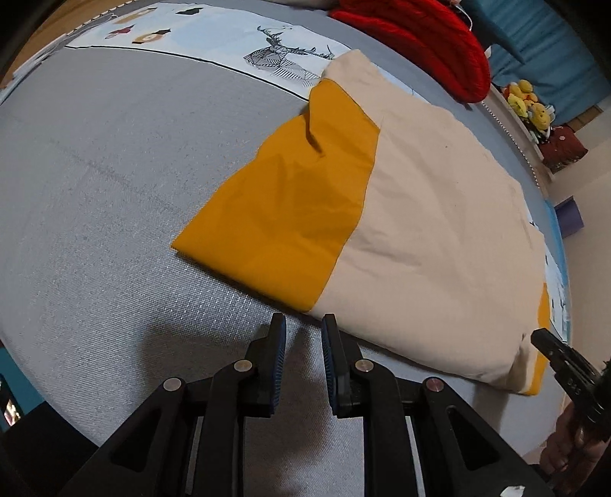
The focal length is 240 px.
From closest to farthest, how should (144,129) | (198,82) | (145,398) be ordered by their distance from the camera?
(145,398)
(144,129)
(198,82)

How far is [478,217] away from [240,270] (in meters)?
0.250

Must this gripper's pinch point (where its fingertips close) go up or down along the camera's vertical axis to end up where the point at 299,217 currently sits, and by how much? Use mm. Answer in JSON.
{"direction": "up", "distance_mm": 61}

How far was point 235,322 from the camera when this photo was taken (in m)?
0.142

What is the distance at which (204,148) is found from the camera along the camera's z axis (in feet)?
0.553

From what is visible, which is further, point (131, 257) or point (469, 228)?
point (469, 228)

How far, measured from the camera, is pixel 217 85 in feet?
0.638

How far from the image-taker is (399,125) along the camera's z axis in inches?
8.34

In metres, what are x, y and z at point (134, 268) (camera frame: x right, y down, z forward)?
(-0.112, 0.006, 0.127)

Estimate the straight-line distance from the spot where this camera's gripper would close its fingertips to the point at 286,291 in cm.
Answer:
2.0

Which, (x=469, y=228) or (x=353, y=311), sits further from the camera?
(x=469, y=228)

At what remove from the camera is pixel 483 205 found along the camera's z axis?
0.217 meters

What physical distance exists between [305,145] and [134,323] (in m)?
0.169

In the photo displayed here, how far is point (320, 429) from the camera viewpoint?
0.136m

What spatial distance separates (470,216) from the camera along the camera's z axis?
20.2 cm

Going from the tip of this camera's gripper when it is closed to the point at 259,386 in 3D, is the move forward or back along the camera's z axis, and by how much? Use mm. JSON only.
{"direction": "back", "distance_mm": 59}

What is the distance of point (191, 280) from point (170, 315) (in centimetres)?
2.7

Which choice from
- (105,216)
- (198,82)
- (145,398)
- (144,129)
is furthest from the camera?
(198,82)

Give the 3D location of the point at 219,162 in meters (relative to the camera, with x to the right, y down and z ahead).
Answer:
(-0.068, -0.079, 0.170)

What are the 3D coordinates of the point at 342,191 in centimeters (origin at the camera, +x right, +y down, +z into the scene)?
(2.5, -4.5, 15.0)

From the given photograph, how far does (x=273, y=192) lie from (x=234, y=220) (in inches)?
1.18

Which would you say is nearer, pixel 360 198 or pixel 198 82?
pixel 360 198

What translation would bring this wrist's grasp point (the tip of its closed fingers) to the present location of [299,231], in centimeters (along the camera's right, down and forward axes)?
(-0.2, -5.2, 1.1)

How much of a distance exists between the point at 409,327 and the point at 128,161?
0.253 m

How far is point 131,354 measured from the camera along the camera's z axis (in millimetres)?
111

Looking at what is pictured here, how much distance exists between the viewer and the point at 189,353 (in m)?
0.126

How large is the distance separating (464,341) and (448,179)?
0.163m
